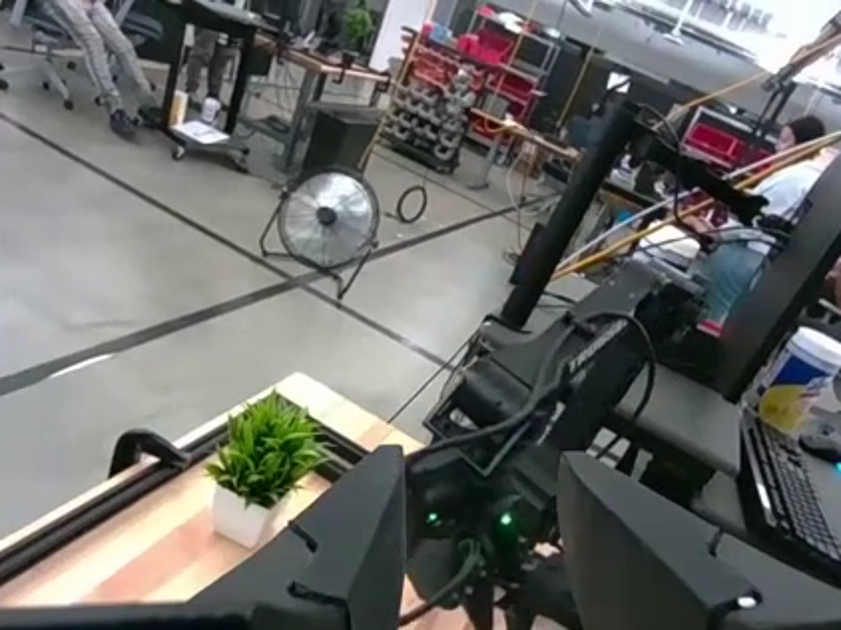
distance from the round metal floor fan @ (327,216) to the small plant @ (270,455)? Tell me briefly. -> Around 2.84 m.
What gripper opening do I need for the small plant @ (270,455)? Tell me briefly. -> The small plant @ (270,455): about 0.11 m.
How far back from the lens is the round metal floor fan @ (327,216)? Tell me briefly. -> Estimated at 3.32 m.
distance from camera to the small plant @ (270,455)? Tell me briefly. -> Looks like 0.64 m.
